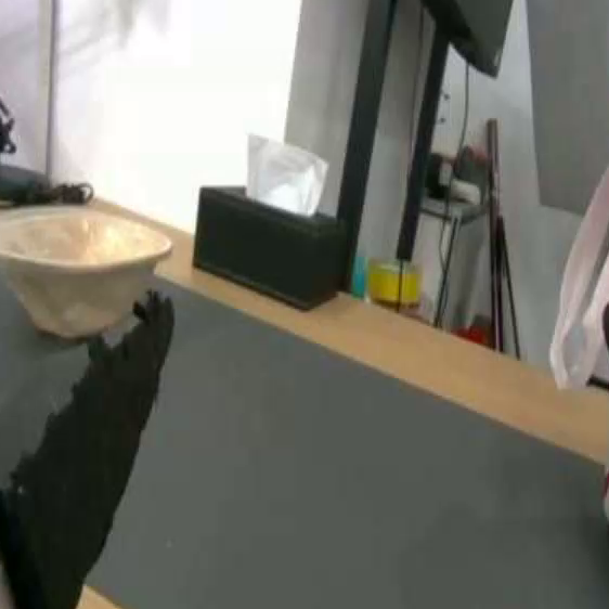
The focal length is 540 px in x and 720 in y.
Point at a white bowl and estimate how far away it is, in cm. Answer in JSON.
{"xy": [77, 267], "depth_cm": 45.7}
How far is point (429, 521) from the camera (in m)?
0.413
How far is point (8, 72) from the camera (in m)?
1.131
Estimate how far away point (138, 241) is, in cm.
63.0
